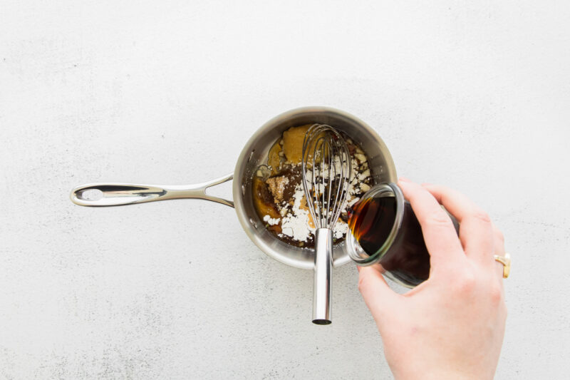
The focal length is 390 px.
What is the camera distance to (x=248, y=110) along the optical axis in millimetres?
644

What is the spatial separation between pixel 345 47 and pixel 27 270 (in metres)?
0.65

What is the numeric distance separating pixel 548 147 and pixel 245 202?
518mm

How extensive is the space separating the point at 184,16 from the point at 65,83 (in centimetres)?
23

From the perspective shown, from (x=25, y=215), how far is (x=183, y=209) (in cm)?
27

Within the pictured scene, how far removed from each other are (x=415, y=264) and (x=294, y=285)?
257 mm

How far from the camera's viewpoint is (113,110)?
660 millimetres

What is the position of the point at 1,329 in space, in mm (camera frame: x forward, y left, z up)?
(662, 478, -234)

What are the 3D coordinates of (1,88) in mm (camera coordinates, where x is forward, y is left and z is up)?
(674, 486, 175)

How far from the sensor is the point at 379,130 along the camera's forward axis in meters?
0.63

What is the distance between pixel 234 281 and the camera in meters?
0.63

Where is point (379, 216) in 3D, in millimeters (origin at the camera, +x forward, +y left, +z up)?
(436, -105, -29)

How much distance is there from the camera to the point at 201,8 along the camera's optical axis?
2.16 ft

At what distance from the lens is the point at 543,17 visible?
68 centimetres

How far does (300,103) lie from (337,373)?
44 cm

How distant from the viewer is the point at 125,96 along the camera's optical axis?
2.16 feet

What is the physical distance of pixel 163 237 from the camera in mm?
646

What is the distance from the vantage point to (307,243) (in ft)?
1.93
